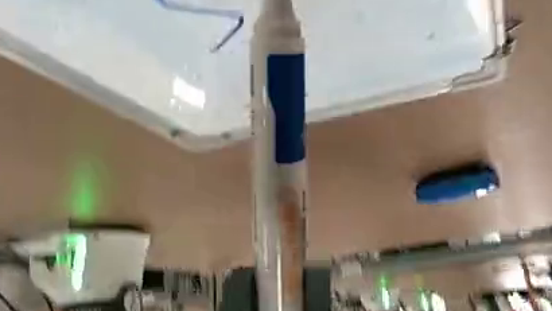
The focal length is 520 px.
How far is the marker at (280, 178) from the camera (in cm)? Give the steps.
True size ≈ 1.4 cm
Edges: (252, 178), (306, 178)
Size in pixels = 306 - 252 = 54 px
Depth = focal length × true size / size in pixels = 520 × 1.4 / 54 = 13.5 cm
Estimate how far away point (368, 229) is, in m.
1.088
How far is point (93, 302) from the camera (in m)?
0.806
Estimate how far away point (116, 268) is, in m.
0.833
